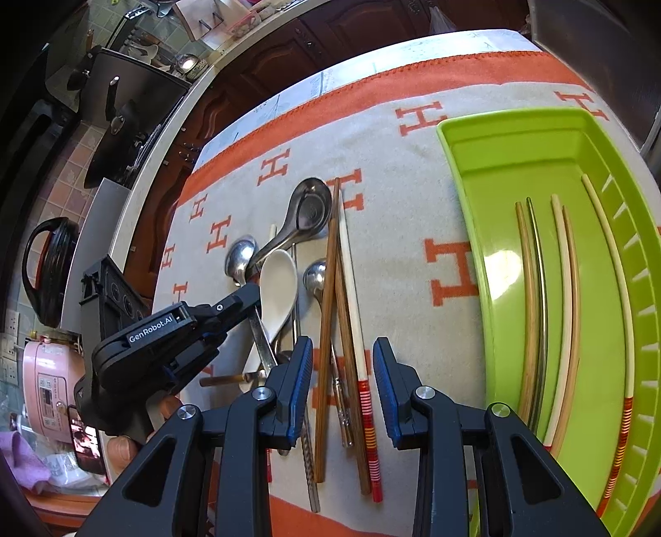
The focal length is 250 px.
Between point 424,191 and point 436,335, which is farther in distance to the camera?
point 424,191

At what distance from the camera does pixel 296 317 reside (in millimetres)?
193

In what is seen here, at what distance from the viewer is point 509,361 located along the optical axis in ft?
0.380

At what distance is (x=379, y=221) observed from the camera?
7.17 inches

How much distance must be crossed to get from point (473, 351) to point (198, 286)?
0.307 metres

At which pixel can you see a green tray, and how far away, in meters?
[496, 165], 0.140 meters

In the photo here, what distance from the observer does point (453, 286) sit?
0.145 m

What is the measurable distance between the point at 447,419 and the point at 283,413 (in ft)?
0.166

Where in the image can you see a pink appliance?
(41, 384)

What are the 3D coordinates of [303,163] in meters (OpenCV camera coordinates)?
(-0.041, -0.127, 0.245)

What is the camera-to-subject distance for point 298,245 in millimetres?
215

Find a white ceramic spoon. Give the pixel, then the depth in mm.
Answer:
(279, 285), 190 mm

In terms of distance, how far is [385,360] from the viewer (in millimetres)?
101

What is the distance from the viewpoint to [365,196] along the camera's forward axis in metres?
0.193

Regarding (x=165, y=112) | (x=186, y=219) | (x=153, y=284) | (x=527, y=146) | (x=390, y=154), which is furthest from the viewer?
(x=165, y=112)

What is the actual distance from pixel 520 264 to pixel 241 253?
0.786 feet

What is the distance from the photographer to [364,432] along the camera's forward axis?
14.2 cm

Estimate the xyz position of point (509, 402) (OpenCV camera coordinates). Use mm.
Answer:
(95, 67, 109)

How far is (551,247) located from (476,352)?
0.269ft

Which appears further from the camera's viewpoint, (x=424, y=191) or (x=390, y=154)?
(x=390, y=154)

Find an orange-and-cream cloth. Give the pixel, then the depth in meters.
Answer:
(384, 136), 0.201 meters
